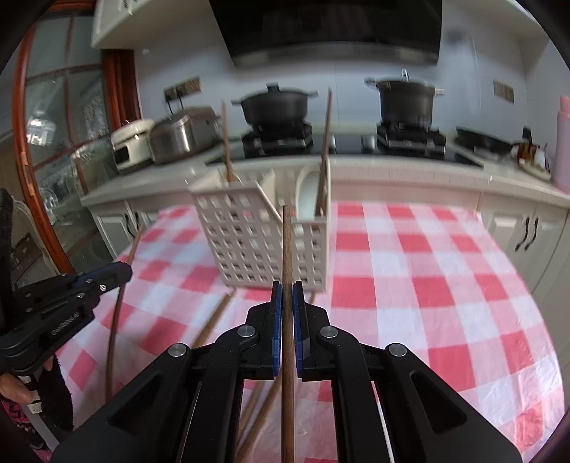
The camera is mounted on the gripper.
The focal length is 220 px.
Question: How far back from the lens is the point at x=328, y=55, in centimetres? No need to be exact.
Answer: Estimated at 67 cm.

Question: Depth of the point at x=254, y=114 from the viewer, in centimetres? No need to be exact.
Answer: It's 63 cm away.

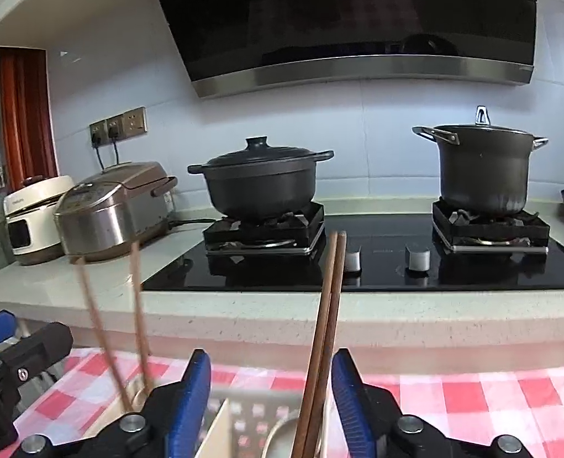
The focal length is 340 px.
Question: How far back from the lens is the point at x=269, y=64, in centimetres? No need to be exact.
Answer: Estimated at 79 cm.

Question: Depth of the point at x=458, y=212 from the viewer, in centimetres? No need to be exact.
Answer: It's 56 cm away.

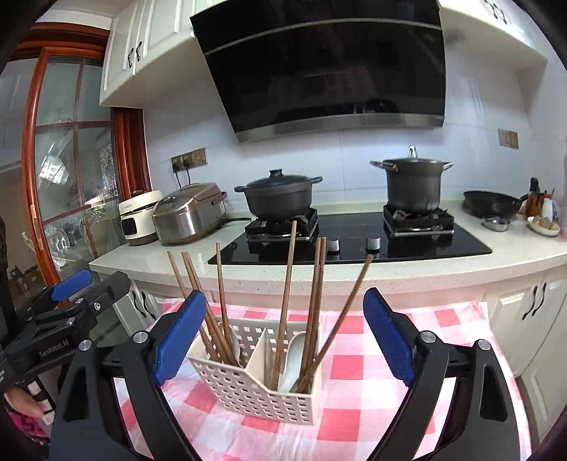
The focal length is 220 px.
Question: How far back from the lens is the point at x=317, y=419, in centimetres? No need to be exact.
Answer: Estimated at 23 cm.

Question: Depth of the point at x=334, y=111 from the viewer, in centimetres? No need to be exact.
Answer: It's 73 cm away.

